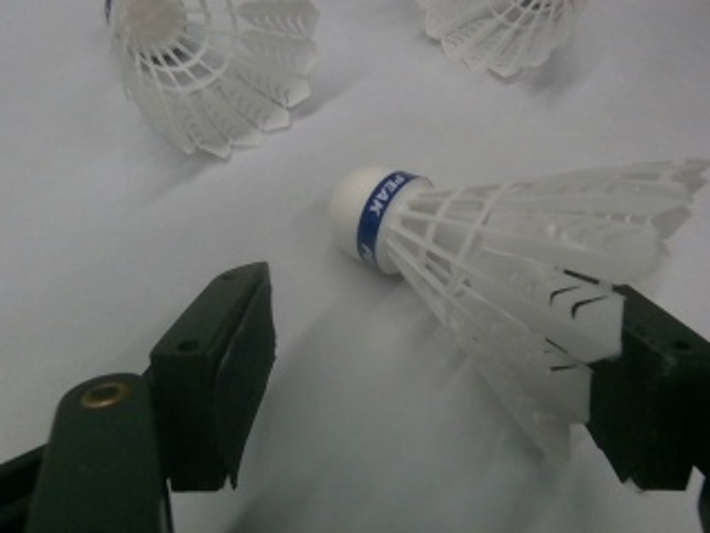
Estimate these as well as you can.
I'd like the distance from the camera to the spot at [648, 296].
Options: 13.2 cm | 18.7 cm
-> 13.2 cm
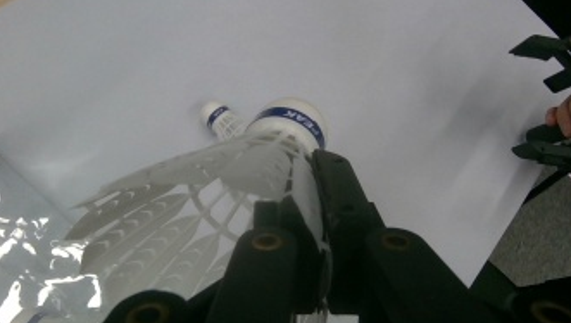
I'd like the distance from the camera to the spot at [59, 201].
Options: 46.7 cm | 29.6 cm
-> 29.6 cm
